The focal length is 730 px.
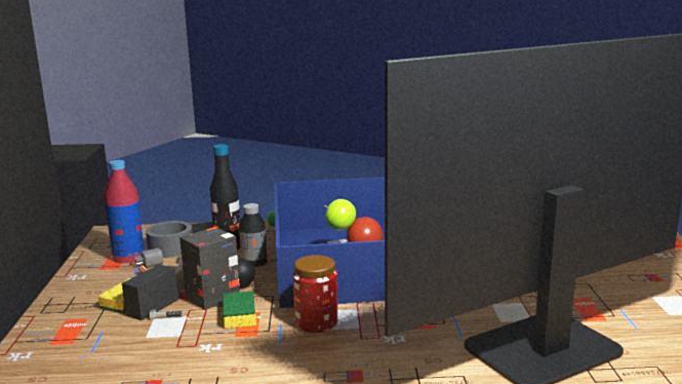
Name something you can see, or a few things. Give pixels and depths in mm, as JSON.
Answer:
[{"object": "sponge", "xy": [239, 309], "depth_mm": 1280}, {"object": "bottle", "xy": [123, 216], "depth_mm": 1528}]

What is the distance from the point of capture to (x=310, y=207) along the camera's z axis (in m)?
1.71

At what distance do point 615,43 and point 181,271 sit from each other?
2.892 ft

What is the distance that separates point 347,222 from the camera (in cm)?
147.8

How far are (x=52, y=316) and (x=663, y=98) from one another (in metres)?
1.12

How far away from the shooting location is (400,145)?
3.037 feet

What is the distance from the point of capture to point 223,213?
1580 mm

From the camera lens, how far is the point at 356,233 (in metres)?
1.49

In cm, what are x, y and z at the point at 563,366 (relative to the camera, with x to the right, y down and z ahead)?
(34.5, 27.0, 111.1)

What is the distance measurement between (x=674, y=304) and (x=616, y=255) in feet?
0.72

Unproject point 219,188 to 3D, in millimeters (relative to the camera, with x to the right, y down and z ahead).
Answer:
(-258, -7, 1566)

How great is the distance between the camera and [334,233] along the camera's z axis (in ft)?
5.55

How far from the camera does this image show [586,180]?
43.87 inches

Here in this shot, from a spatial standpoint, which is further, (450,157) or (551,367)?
(551,367)

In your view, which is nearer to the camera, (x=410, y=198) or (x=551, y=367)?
(x=410, y=198)

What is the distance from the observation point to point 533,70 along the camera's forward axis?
1.00m

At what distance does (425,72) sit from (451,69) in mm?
42
